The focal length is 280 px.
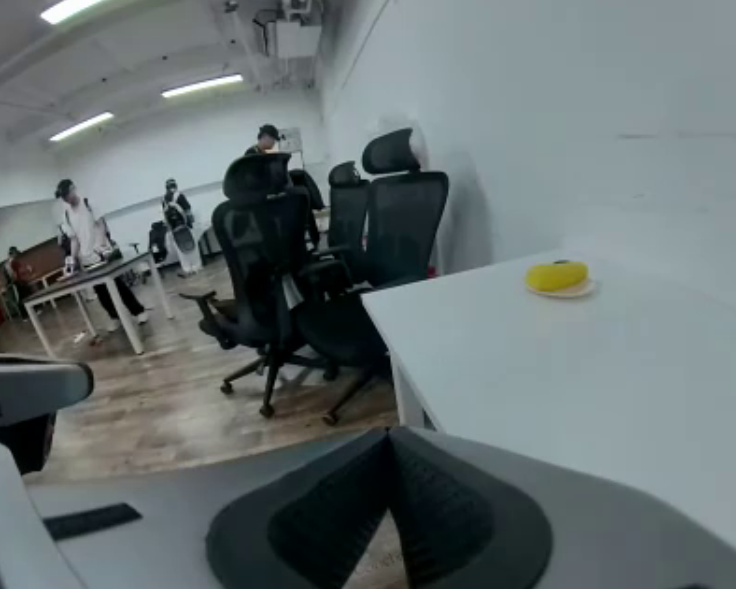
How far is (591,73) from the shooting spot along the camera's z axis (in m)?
0.457

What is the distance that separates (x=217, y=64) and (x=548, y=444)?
575.7 cm

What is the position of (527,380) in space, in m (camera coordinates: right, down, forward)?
(0.194, 0.107, 0.307)

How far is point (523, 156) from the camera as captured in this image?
784 millimetres

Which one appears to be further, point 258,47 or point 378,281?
point 258,47

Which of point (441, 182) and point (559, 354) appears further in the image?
point (441, 182)

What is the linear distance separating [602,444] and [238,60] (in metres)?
5.716

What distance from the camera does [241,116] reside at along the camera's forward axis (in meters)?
4.493

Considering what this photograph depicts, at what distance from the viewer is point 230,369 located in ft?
6.122

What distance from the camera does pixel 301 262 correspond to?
1.427m

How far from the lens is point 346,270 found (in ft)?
5.865

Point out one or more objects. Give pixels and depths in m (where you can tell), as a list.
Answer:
- small white plate (576, 290): 0.474 m
- long white table (667, 374)

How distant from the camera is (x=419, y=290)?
0.616 m

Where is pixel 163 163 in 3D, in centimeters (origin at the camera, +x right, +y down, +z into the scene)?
(-373.9, -233.2, 428.2)

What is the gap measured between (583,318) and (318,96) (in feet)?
19.865

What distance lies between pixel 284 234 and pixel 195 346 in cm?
163.7

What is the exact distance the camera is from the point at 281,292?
1.314 metres

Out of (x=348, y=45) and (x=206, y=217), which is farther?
(x=206, y=217)
